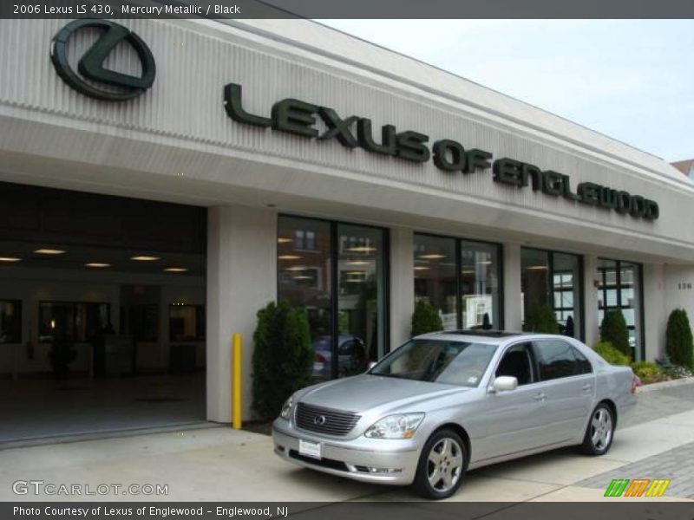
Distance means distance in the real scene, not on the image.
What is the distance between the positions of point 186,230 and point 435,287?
5.56 m

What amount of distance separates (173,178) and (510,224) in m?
7.29

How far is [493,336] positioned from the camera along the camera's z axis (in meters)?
8.56

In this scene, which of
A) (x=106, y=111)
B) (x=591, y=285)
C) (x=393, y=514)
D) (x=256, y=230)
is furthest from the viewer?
(x=591, y=285)

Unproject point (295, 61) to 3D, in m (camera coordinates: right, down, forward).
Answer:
(-0.70, -2.70, 9.93)

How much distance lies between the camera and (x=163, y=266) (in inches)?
761

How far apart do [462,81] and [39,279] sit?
13.2 meters

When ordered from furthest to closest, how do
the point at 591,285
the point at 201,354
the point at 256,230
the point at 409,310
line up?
the point at 201,354
the point at 591,285
the point at 409,310
the point at 256,230

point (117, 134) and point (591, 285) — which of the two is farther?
point (591, 285)

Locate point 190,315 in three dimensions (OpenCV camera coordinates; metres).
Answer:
(-5.02, 1.77, 23.36)

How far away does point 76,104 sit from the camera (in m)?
7.60

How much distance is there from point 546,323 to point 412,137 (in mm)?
6964

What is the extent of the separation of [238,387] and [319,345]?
2.14 m

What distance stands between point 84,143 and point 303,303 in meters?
5.07

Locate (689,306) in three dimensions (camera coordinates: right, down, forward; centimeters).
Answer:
(1030, 140, 2192)

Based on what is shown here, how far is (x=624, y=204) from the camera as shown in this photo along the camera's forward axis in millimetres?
16859

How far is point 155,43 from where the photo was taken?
27.4 feet

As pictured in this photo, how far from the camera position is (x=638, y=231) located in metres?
17.5

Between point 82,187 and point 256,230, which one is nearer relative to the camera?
point 82,187

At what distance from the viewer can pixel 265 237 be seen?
11242 millimetres

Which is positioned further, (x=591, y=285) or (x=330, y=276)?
(x=591, y=285)

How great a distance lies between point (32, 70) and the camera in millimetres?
7297

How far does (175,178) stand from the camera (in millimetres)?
8820
